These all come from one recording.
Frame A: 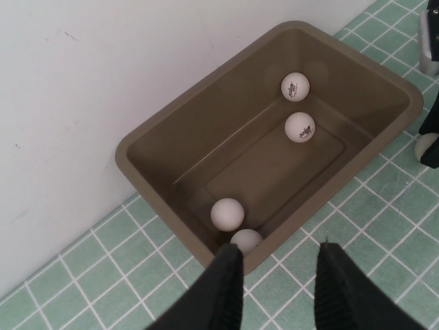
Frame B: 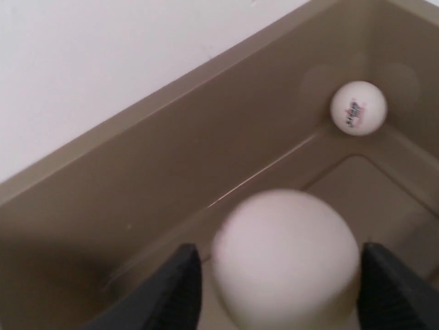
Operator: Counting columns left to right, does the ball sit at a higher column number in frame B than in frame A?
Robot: yes
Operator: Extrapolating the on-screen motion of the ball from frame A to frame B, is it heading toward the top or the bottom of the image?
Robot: the top
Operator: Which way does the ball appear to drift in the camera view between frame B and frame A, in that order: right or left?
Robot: left
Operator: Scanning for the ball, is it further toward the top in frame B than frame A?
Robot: yes
